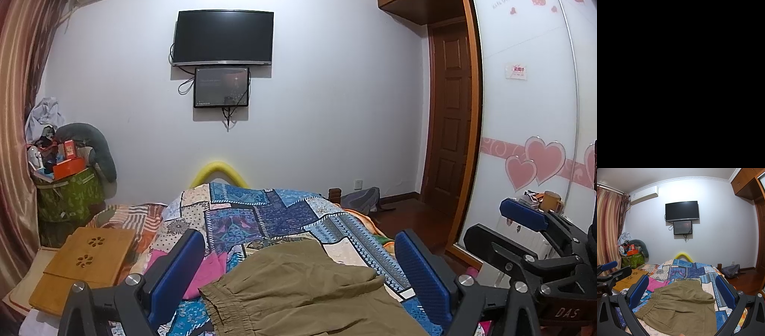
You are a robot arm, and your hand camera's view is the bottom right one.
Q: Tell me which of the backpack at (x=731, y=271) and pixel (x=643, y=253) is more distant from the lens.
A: pixel (x=643, y=253)
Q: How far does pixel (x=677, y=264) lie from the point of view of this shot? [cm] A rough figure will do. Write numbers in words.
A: ninety-nine centimetres
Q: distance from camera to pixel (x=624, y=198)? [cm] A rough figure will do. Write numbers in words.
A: one hundred forty-seven centimetres
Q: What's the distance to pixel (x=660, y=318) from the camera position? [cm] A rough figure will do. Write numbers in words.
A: twenty-four centimetres
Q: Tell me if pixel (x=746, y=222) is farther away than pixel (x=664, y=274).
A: yes
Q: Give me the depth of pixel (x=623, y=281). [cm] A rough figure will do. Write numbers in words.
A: seventy-one centimetres
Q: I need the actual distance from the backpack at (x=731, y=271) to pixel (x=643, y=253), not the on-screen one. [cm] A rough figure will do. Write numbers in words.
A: two hundred six centimetres
